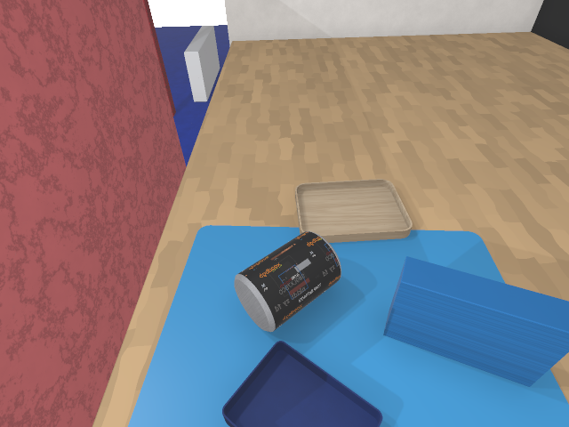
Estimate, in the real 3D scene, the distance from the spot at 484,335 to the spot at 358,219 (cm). 24.4 centimeters.
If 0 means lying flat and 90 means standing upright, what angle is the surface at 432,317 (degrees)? 90 degrees.
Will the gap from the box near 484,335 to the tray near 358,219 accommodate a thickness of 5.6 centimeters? Yep.
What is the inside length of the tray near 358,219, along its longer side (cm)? 16.1 centimeters.
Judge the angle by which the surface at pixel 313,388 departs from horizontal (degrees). 0 degrees.
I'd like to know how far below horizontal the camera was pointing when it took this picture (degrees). 42 degrees.
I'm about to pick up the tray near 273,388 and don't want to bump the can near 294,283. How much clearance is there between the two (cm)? 1.2 centimeters.
